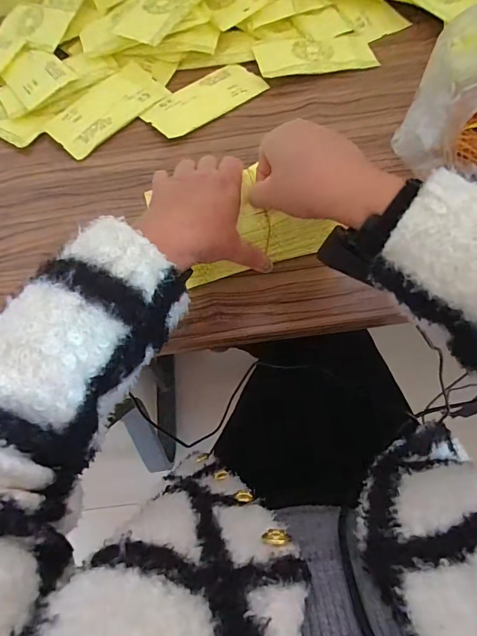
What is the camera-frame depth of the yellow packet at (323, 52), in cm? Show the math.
Edge pixels: (255, 61), (372, 51)
Physical size across the line of sight ~ 17.3 cm
Size in the image = sqrt((372 - 255)**2 + (61 - 51)**2) = 117 px
Focal length ~ 400 px
Depth = focal length * physical size / size in the image = 400 * 17.3 / 117 = 59.1 cm
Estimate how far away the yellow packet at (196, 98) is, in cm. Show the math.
Edge pixels: (154, 128), (256, 74)
Physical size across the line of sight ~ 16.5 cm
Size in the image = sqrt((256 - 154)**2 + (128 - 74)**2) = 115 px
Depth = focal length * physical size / size in the image = 400 * 16.5 / 115 = 57.4 cm
